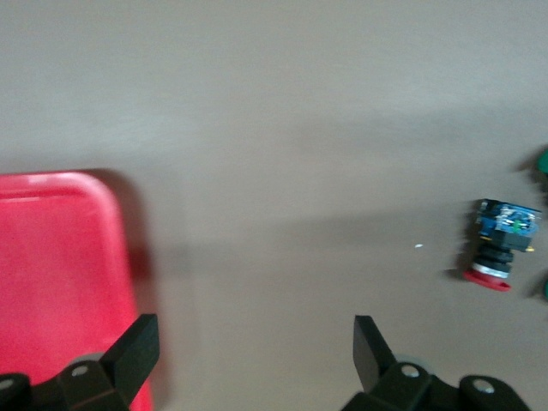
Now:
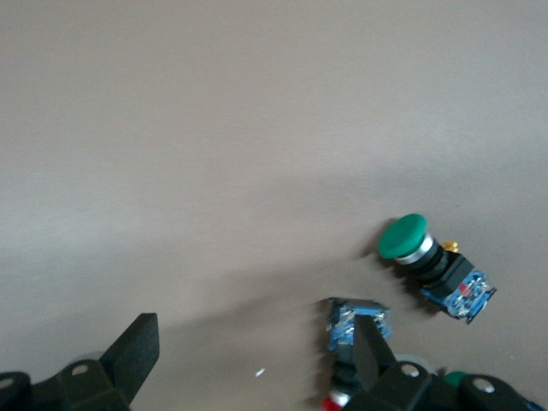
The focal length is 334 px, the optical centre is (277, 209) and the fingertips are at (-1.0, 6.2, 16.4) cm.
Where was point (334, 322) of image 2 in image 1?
[490, 215]
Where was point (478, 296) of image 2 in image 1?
out of view
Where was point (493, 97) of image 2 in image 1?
out of view
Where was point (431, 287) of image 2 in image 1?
out of view
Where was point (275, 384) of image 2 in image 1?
[427, 256]
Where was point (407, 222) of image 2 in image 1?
out of view
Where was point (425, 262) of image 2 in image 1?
out of view
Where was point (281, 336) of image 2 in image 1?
[440, 222]
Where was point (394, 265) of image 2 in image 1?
[543, 182]
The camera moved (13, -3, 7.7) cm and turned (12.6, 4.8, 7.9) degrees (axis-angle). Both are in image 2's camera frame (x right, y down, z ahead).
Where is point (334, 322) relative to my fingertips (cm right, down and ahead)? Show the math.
Match in image 1: (490, 215)
Lens distortion: small
Corrected for the turn = (490, 215) rotated by (-12.6, -4.8, -7.9) degrees = (460, 261)
Parallax in x = 460 - 334 = 126 px
Pixels from centre = 460 - 277 = 183 px
Depth = (focal length * move right - pixels from centre * move ahead) / parallax = (334 * 13 - 183 * 7.7) / 126 = (4342 - 1409.1) / 126 = 2932.9 / 126 = 23.3 cm
Right of the camera = (x - centre x) * depth / focal length = (334 - 277) * 23.3 / 334 = 4.0 cm
Down from the camera = (y - centre y) * depth / focal length = (322 - 209) * 23.3 / 334 = 7.9 cm
From the fingertips = (right, down, depth) - fingertips = (4.0, 7.9, 23.3) - (-1.0, 6.2, 16.4) = (5.0, 1.7, 6.9) cm
Between the fingers? no
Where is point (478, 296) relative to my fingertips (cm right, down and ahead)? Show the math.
Match in image 1: out of view, so can't triangulate
Depth by eye ~ 22.6 cm
Right of the camera ~ 13.8 cm
Down from the camera ~ 5.9 cm
From the fingertips = (right, down, depth) - fingertips = (13.8, 5.9, 22.6) - (-1.0, 6.2, 16.4) = (14.8, -0.3, 6.2) cm
Between the fingers? no
